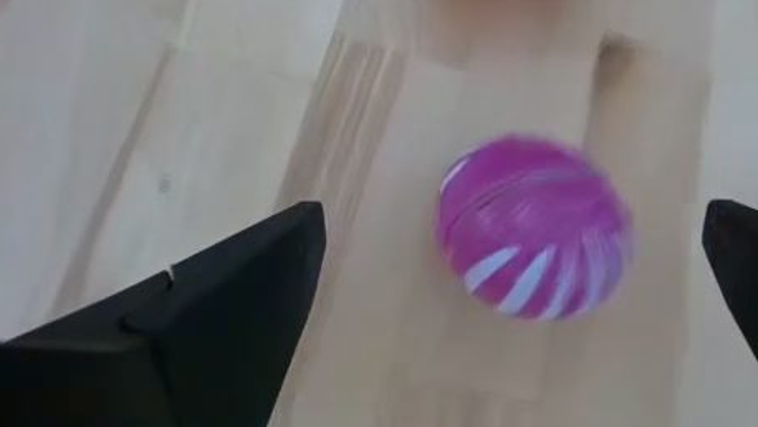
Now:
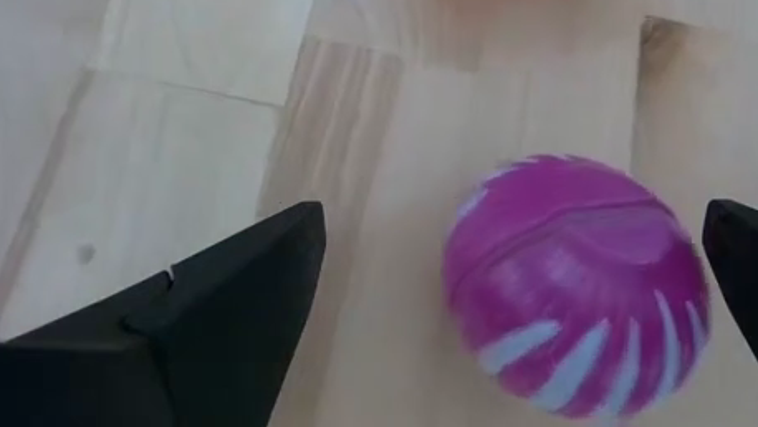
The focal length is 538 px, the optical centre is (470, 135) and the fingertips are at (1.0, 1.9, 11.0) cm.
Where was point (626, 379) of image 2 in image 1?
[565, 287]
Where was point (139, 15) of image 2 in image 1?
[211, 7]
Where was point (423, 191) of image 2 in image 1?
[416, 161]
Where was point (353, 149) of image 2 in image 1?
[364, 124]
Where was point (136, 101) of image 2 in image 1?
[205, 73]
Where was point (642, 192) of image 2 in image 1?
[584, 165]
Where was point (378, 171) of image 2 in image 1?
[381, 143]
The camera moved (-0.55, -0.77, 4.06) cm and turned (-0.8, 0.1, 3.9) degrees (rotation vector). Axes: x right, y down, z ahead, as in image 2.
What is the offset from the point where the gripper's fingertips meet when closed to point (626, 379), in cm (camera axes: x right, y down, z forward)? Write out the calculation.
In image 1: (565, 287)
Lens distortion: small
Without the rotation = (565, 287) rotated by (0.8, -0.1, -3.9) degrees = (573, 272)
Disparity in y = 272 - 379 = -107 px
Pixels from centre = 272 - 135 = 137 px
Depth = (focal length · move down - pixels from centre · move ahead) / disparity = (538 · (-0.77) - 137 · 4.06) / (-107) = (-414.26 - 556.22) / (-107) = -970.48 / (-107) = 9.1 cm
Right of the camera = (x - centre x) · depth / focal length = (626 - 470) · 9.1 / 538 = 2.6 cm
Down from the camera = (y - centre y) · depth / focal length = (379 - 135) · 9.1 / 538 = 4.1 cm
Offset = (right, down, depth) - fingertips = (2.6, 4.1, 9.1) - (1.0, 1.9, 11.0) = (1.6, 2.2, -1.9) cm
Between the fingers? maybe
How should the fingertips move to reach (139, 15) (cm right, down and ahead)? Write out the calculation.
In image 1: (211, 7)
Lens distortion: small
Without the rotation = (211, 7) rotated by (0.8, -0.1, -3.9) degrees = (201, 17)
Disparity in x = 201 - 139 = 62 px
Pixels from centre = 201 - 470 = -269 px
Depth = (focal length · move right - pixels from centre · move ahead) / disparity = (538 · (-0.55) - (-269) · 4.06) / 62 = (-295.9 - (-1092.14)) / 62 = 796.24 / 62 = 12.8 cm
Right of the camera = (x - centre x) · depth / focal length = (139 - 470) · 12.8 / 538 = -7.9 cm
Down from the camera = (y - centre y) · depth / focal length = (15 - 135) · 12.8 / 538 = -2.9 cm
Offset = (right, down, depth) - fingertips = (-7.9, -2.9, 12.8) - (1.0, 1.9, 11.0) = (-8.9, -4.8, 1.8) cm
Between the fingers? no
